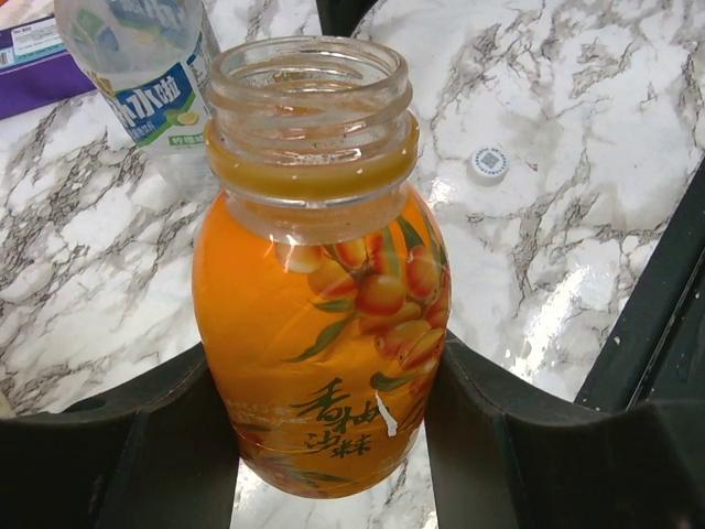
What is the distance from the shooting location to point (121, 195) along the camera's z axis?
342mm

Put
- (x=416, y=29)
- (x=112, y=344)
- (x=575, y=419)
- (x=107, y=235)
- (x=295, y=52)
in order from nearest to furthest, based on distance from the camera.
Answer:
(x=575, y=419), (x=295, y=52), (x=112, y=344), (x=107, y=235), (x=416, y=29)

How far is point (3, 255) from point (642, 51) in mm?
562

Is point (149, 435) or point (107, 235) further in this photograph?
point (107, 235)

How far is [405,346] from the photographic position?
3.61 inches

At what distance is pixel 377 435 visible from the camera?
104 millimetres

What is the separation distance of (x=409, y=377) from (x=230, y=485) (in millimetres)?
57

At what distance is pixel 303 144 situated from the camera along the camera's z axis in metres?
0.067

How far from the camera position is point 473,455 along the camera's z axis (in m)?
0.076

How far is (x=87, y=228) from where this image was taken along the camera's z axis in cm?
33.2

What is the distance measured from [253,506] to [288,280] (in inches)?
9.70

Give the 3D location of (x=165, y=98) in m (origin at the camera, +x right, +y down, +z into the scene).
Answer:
(-0.100, -0.090, 0.225)

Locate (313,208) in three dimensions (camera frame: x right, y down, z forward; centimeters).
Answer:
(-0.7, -1.0, 7.2)

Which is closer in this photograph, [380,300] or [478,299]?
[380,300]

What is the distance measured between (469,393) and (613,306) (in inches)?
10.97

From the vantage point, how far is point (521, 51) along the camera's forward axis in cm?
38.5

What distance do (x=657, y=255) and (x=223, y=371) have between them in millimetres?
346

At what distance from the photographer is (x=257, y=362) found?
8.2 centimetres

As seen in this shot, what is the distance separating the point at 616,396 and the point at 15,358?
416mm

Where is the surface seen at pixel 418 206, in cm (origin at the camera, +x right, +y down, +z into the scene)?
(1.3, -1.3, 8.9)

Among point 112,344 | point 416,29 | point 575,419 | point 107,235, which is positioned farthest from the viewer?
point 416,29

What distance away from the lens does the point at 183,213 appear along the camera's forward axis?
13.22 inches

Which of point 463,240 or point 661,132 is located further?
point 661,132
